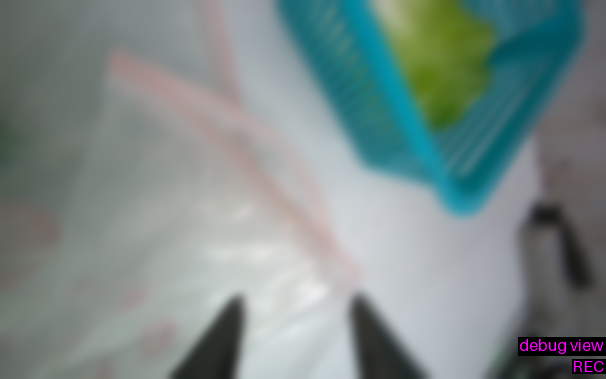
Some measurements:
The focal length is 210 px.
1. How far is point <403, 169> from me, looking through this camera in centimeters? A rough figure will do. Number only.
18
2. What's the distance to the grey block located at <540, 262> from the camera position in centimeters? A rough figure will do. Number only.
37
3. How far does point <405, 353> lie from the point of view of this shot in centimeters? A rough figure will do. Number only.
6
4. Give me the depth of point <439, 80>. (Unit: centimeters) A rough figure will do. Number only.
17
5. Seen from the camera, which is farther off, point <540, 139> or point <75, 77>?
point <540, 139>
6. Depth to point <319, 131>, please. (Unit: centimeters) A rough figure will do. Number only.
22
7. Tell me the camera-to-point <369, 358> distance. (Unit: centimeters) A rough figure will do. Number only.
8
